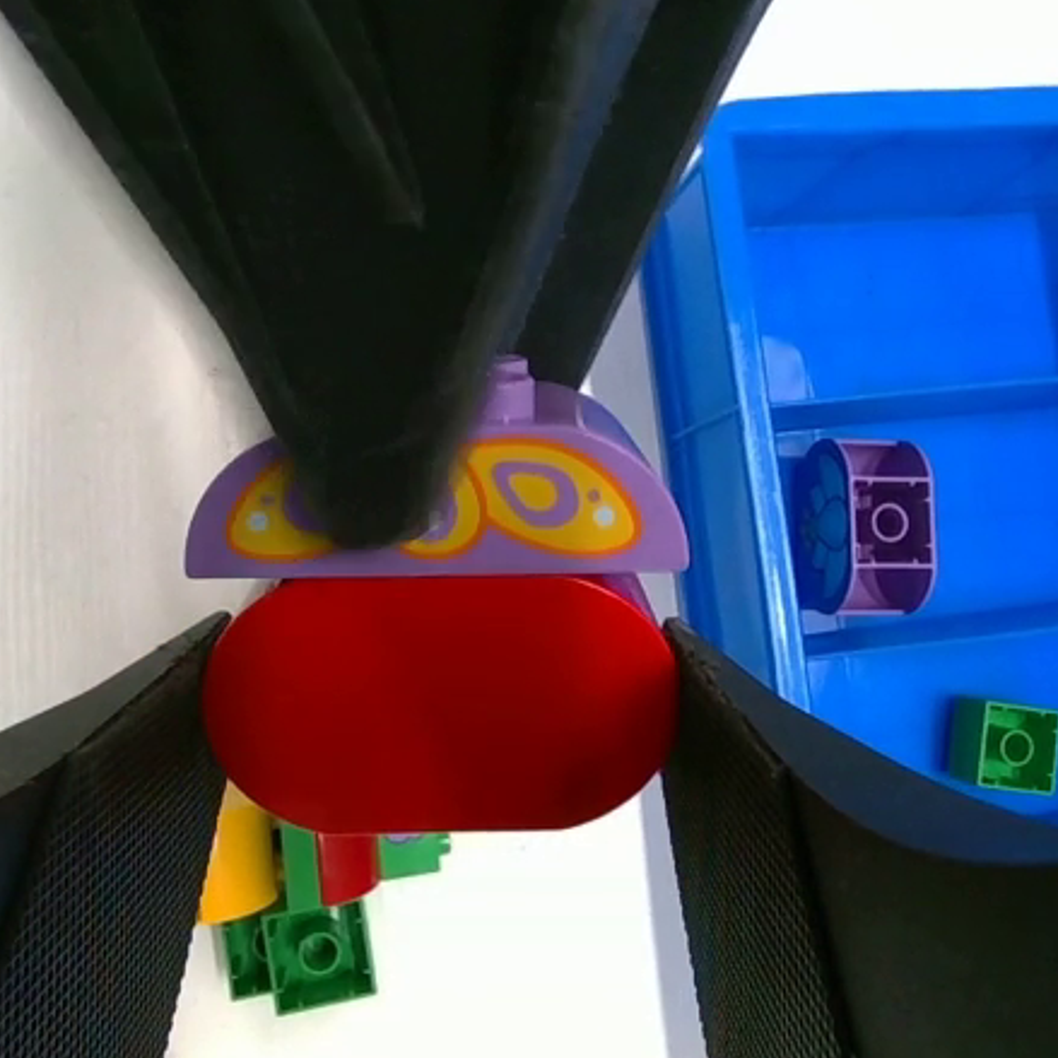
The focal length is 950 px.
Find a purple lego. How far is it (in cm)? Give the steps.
Location: (863, 514)
Opposite edges: (863, 442), (863, 613)
Size in the image = 613 - 442 = 171 px
True size ≈ 6.1 cm
Depth = focal length × true size / size in the image = 950 × 6.1 / 171 = 33.9 cm
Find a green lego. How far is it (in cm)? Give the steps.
Location: (319, 948)
Opposite edges: (271, 965), (368, 950)
Size in the image = √((368 - 271)² + (965 - 950)²) = 98 px
True size ≈ 3.1 cm
Depth = focal length × true size / size in the image = 950 × 3.1 / 98 = 30.1 cm
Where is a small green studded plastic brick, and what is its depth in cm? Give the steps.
Location: (1003, 748)
Opposite edges: (999, 790), (1009, 704)
Size in the image = √((1009 - 999)² + (790 - 704)²) = 87 px
True size ≈ 3.3 cm
Depth = focal length × true size / size in the image = 950 × 3.3 / 87 = 36.0 cm
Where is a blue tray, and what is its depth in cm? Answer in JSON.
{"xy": [1003, 280], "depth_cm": 38.1}
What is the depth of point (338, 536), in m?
0.11
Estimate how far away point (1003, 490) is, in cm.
37.6
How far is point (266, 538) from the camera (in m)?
0.12
